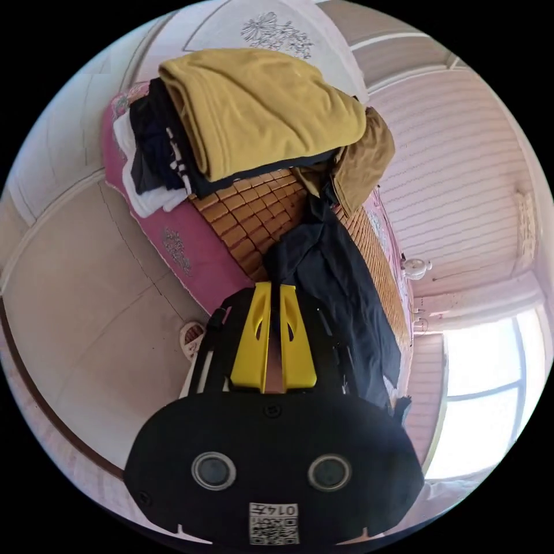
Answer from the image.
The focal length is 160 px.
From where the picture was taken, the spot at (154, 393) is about 40.6 centimetres away.
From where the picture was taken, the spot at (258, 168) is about 17.7 centimetres away.
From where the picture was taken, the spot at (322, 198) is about 37.6 centimetres away.
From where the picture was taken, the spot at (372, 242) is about 72.4 centimetres away.
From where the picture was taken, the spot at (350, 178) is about 33.0 centimetres away.
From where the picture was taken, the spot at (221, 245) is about 21.6 centimetres away.
